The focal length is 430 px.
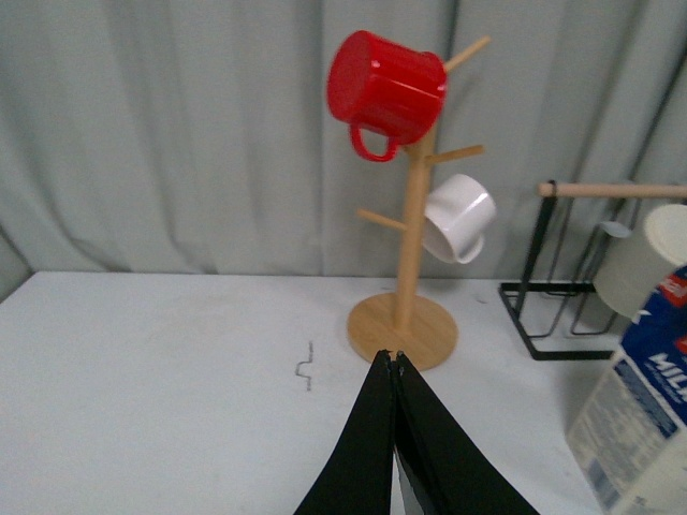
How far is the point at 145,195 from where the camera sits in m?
0.496

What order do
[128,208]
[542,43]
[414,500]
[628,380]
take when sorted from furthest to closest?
[128,208], [542,43], [628,380], [414,500]

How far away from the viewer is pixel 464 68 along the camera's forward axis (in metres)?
0.404

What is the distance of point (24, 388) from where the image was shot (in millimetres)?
419

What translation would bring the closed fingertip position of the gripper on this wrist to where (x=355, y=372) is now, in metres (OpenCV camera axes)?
(0.004, 0.092, 0.344)

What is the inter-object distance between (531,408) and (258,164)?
1.237ft

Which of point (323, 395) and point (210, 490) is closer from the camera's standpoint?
point (210, 490)

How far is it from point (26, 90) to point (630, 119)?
24.58 inches

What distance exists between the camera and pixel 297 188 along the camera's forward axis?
0.494 metres

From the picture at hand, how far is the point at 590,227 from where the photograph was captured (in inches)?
20.43

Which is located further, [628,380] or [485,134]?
[485,134]

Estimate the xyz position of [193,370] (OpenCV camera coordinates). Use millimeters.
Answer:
(-155, 111, 443)

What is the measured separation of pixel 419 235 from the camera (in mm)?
416

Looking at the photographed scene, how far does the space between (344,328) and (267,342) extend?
8.9cm

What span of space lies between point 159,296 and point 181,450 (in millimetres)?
240

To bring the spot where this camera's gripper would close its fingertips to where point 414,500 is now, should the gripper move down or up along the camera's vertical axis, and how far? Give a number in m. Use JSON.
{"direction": "down", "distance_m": 0.020}

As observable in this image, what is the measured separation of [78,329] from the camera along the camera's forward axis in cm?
49.3

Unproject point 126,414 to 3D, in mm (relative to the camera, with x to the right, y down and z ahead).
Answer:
(-202, 141, 396)

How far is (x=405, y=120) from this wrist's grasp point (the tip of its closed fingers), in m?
0.259

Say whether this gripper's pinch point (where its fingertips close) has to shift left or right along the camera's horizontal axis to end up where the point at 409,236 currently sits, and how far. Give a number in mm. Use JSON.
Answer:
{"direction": "right", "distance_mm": 55}

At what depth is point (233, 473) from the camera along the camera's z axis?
349 millimetres

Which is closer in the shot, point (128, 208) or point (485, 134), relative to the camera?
point (485, 134)

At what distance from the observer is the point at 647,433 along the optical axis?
28.9 cm

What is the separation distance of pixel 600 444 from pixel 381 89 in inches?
12.61

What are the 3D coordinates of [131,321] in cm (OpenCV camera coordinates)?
(-25.2, 6.8, 50.8)

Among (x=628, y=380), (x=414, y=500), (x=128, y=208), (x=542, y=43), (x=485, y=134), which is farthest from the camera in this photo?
(x=128, y=208)

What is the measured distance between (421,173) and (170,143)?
278mm
